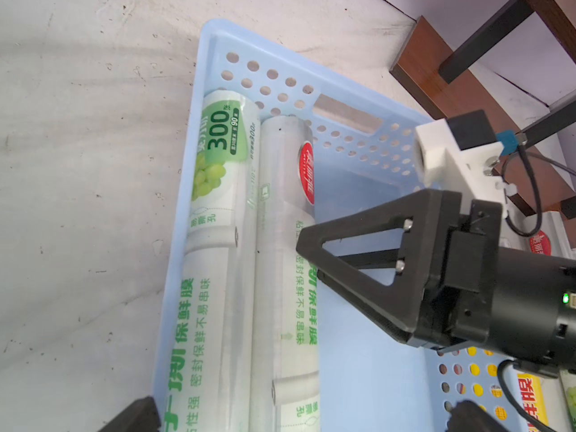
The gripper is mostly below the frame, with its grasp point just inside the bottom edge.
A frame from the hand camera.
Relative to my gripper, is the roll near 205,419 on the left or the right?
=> left
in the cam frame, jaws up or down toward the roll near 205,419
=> down
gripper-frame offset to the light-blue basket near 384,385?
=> 0.07 m right, 0.14 m down, 0.13 m forward
